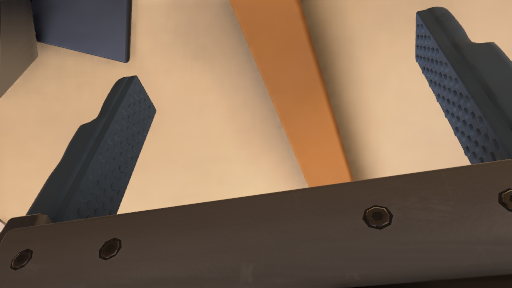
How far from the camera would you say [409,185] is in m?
0.065

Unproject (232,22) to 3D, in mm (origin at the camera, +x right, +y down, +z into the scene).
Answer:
(-11, -59, 181)

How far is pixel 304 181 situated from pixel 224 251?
19.8 cm

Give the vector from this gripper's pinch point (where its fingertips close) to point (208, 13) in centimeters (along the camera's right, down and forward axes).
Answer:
(-2.9, -3.1, 2.7)

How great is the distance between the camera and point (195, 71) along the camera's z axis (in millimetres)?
201

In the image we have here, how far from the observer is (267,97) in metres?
0.211

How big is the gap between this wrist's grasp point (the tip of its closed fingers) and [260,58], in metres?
0.027

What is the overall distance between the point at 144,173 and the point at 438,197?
0.225 meters

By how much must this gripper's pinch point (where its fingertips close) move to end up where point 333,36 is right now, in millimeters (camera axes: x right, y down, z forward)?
(32, -22, 33)

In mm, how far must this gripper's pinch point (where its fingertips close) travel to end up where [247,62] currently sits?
47

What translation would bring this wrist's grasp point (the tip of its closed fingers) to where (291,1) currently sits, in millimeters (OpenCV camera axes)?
(9, -29, 6)

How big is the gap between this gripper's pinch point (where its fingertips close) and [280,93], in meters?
0.039

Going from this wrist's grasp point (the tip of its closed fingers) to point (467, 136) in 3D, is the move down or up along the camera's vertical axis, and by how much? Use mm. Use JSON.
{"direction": "down", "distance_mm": 29}

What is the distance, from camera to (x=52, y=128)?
9.18 inches

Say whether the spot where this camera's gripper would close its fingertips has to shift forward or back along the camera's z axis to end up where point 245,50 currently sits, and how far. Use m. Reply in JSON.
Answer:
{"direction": "forward", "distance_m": 0.040}

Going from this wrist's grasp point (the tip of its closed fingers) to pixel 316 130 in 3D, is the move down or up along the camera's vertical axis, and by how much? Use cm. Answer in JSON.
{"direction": "down", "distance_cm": 2.4}

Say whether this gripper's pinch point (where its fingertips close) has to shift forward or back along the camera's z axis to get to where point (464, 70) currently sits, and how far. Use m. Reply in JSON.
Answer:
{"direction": "back", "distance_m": 0.049}

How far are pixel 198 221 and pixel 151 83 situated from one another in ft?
0.498

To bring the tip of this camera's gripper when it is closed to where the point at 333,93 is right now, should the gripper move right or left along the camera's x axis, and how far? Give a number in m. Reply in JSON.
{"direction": "right", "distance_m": 0.037}

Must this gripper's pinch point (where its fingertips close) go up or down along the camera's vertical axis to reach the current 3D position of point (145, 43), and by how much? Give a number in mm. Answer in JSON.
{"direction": "up", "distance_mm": 20}
